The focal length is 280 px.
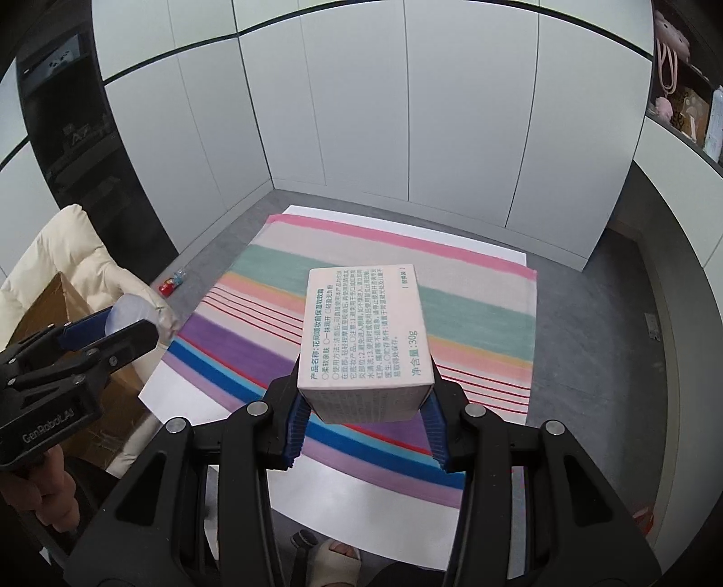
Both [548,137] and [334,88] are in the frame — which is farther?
[334,88]

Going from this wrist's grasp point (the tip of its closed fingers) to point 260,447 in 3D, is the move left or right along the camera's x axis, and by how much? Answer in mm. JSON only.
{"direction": "left", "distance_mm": 29}

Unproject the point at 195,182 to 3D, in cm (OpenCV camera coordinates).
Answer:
(-81.9, -50.2, 112.9)

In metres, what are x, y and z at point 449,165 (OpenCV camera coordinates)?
(0.358, -0.487, 1.027)

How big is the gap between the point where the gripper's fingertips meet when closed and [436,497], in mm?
248

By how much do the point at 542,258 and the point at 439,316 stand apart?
991 millimetres

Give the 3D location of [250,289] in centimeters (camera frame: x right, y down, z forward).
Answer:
(-19.9, 0.8, 47.0)

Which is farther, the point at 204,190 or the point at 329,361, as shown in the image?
the point at 204,190

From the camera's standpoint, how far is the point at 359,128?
1.089 metres

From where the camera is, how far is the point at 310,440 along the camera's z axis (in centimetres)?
29.9

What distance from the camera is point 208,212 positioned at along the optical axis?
1.267 meters

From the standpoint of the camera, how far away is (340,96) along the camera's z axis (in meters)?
1.008

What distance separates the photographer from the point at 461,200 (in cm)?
112.1

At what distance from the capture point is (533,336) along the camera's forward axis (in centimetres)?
36.2

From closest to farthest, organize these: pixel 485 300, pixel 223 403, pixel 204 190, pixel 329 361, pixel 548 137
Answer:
pixel 329 361 < pixel 223 403 < pixel 485 300 < pixel 548 137 < pixel 204 190

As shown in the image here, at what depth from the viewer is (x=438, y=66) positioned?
2.428 feet

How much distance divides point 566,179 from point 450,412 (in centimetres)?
111.9

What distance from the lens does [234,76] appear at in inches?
40.43

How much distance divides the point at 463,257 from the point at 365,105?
0.885 metres

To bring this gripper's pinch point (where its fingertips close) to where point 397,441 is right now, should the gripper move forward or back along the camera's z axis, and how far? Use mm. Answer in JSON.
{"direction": "forward", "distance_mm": 163}

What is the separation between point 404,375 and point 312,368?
0.028 meters

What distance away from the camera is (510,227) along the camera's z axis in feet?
3.542

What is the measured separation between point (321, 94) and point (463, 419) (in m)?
1.324

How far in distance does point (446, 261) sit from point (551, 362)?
0.656 meters

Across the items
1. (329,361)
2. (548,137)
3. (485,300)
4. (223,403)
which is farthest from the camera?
(548,137)

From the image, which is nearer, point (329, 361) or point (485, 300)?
point (329, 361)

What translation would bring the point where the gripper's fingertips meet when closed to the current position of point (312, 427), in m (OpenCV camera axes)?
(-0.063, 0.141, 0.181)
